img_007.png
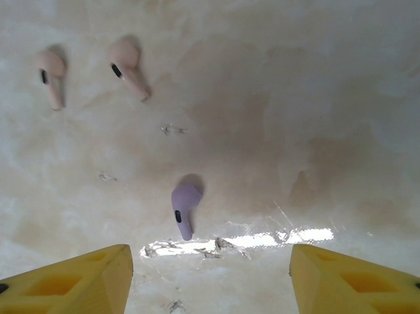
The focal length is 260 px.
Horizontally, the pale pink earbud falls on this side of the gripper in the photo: left
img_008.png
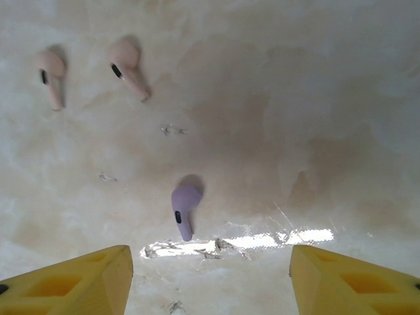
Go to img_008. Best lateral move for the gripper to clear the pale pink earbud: right.
